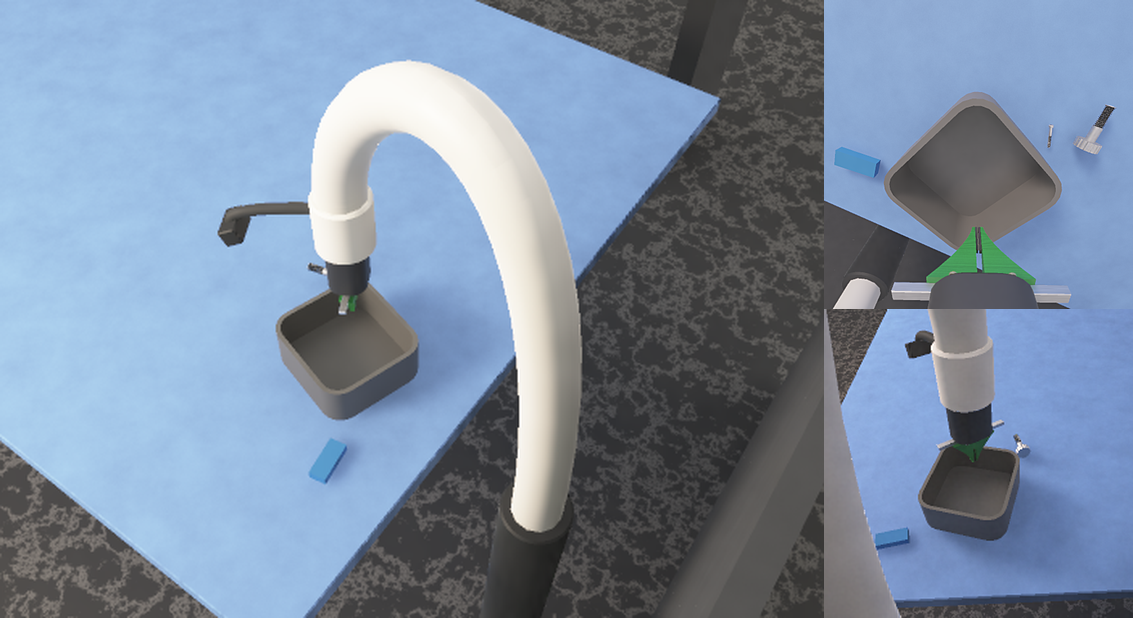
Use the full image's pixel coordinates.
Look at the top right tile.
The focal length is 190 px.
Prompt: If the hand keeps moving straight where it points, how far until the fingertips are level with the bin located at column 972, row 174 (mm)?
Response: 104mm

